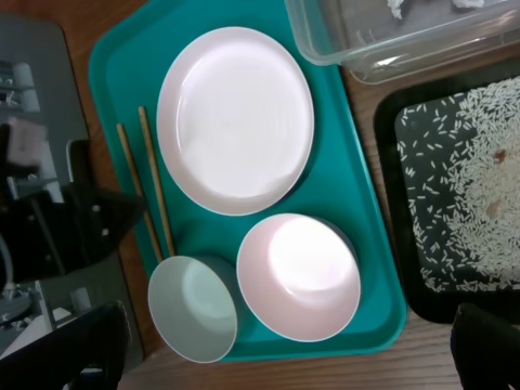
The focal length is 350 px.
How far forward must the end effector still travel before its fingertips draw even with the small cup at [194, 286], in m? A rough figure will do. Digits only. 0.27
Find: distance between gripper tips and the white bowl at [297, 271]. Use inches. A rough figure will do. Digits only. 10
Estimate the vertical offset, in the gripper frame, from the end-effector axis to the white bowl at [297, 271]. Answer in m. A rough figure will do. down by 0.15
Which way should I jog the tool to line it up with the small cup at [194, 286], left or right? left
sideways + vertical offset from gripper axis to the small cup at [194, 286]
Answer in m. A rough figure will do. left by 0.12, down by 0.21
